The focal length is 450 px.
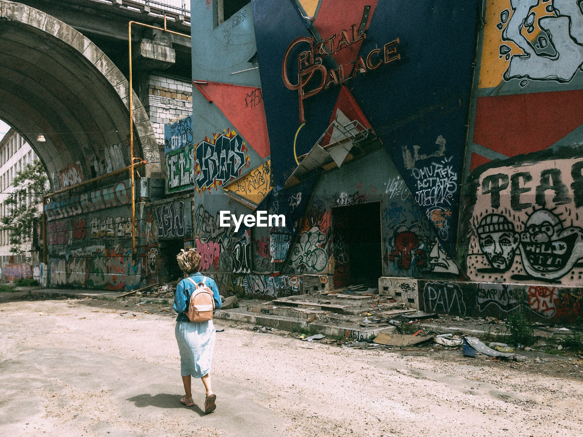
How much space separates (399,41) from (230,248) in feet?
25.9

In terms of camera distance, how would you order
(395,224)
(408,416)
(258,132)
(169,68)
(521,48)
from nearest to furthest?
(408,416) < (521,48) < (395,224) < (258,132) < (169,68)

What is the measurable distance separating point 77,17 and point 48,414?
19902mm

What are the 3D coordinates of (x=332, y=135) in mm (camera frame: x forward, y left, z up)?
(10945, -987, 2001)

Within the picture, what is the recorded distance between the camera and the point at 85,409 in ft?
14.0

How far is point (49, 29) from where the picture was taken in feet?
53.8

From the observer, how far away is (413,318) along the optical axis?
8.20 meters

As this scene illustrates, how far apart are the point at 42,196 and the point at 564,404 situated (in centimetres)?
2986

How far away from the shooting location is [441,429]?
11.9 ft

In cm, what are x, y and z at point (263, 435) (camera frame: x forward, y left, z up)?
(354, 22, -170)

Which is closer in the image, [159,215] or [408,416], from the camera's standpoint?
[408,416]

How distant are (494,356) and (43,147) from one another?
2551 centimetres

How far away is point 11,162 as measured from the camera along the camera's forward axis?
43.8 meters

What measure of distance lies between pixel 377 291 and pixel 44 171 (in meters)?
25.0

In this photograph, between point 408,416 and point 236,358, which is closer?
point 408,416

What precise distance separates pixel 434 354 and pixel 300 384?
235 cm

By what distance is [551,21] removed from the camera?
297 inches

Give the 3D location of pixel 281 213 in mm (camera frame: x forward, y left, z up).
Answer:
(12641, 274, 134)

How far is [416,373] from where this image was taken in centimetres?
539

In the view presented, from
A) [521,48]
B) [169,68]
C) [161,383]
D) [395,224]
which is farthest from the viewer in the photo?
[169,68]

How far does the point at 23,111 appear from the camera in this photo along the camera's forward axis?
2217 cm

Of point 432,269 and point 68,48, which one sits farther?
point 68,48

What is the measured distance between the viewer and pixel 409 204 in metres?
9.49
